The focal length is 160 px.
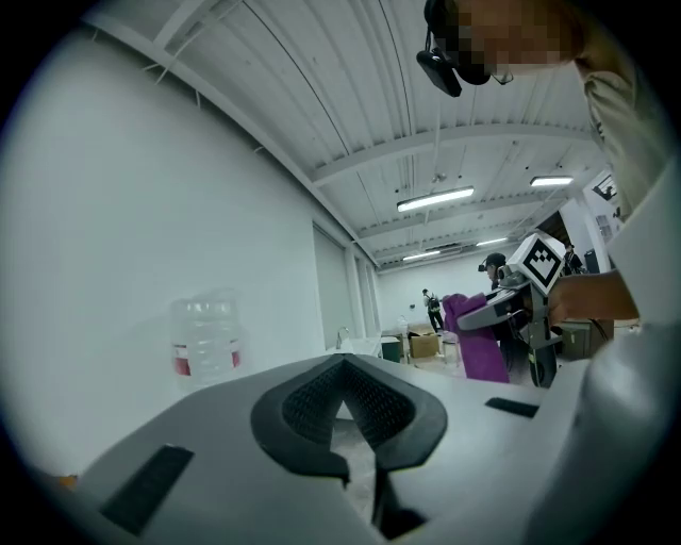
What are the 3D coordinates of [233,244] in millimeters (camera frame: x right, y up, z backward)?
(-768, 204, -1022)

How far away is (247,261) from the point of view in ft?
3.65

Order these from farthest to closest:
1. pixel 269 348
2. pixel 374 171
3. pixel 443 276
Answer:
pixel 443 276 → pixel 374 171 → pixel 269 348

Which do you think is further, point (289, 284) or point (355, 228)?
point (355, 228)

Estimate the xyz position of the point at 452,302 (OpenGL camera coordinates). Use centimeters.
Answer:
(19.1, -5.2, -23.8)

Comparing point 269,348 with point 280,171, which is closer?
point 269,348

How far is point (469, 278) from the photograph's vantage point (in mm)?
4426

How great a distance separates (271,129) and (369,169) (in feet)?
4.63

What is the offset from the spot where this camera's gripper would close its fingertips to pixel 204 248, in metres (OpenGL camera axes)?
(-0.842, 0.201, -0.700)

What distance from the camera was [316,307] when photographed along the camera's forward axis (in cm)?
191.1

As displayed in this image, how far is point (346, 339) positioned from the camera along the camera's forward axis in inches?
95.17

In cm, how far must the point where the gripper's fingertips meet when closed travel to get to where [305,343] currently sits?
160.6

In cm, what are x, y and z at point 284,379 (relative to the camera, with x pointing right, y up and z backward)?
(-3.0, -5.8, -7.4)

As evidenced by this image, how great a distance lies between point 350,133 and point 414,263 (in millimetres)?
4447

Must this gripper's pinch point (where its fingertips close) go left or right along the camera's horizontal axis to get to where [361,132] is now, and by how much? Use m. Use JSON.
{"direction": "right", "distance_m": 0.234}

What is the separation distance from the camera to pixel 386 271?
5309 mm

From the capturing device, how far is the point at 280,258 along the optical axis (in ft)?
4.89

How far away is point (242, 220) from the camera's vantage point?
1130mm

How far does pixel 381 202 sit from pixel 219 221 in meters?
2.75

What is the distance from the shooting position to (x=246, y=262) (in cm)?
110.2

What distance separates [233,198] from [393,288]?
509.5cm

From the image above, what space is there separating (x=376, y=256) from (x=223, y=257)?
4579 mm

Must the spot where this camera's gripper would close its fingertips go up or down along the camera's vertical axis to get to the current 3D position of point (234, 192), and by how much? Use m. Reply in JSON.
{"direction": "up", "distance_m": 0.710}

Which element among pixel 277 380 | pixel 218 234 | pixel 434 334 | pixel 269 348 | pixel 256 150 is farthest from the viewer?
pixel 434 334

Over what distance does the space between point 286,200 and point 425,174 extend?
216.8 cm

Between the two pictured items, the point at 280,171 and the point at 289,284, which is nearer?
the point at 289,284

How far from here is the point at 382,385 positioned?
70mm
